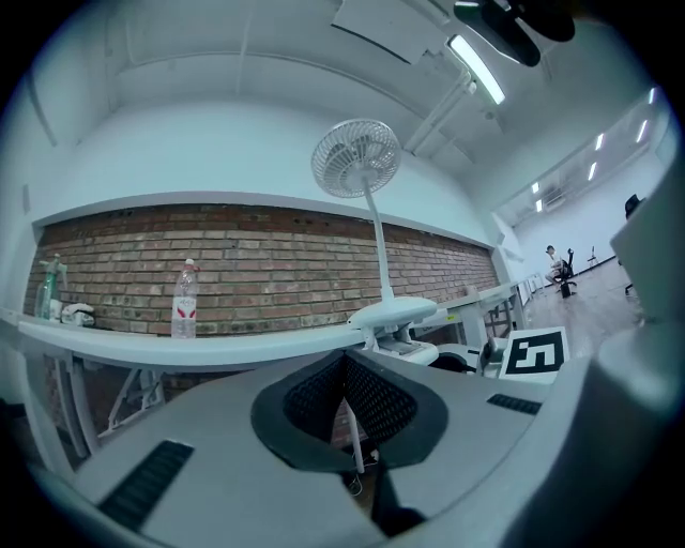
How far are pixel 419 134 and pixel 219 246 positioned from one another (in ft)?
8.466

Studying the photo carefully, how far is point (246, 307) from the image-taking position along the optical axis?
66.6cm

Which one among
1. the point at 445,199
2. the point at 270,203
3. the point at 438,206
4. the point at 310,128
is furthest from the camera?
the point at 445,199

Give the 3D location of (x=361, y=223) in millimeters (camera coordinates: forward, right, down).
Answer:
(1145, 147, -382)

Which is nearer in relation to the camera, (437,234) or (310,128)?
(310,128)

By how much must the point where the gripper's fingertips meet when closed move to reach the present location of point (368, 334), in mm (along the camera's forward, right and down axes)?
(70, 24, 15)

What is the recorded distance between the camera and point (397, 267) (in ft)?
3.758

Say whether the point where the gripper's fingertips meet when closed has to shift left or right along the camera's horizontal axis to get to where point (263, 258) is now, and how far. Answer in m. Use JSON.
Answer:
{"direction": "left", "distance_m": 0.401}

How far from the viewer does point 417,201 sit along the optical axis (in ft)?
4.546

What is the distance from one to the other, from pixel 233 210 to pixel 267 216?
19.7 cm

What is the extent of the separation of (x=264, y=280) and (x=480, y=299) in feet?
2.791

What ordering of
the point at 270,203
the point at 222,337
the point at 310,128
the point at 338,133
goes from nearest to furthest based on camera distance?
the point at 338,133 < the point at 222,337 < the point at 270,203 < the point at 310,128

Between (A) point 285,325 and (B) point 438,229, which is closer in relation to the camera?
(A) point 285,325

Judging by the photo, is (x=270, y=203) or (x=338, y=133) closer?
(x=338, y=133)

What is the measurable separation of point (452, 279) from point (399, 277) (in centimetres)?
75.1

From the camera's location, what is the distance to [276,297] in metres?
0.741

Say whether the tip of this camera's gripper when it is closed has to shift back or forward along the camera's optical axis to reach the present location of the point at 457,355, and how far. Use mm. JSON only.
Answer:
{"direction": "forward", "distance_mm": 53}

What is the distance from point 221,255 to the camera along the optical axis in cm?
68.7

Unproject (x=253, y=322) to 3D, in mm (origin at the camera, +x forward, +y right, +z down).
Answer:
(657, -394, 213)

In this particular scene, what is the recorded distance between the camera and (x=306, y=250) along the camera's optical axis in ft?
2.917

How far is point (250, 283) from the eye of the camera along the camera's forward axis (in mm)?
711

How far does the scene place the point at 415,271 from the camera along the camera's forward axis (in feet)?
4.001

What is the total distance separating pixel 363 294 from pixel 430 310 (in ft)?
2.594

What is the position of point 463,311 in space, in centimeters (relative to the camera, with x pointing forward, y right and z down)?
(42.4, 38.0, 11.4)

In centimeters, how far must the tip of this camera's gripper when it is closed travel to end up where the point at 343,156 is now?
23.8

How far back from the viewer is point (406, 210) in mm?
1231

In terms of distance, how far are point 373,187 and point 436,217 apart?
5.063 feet
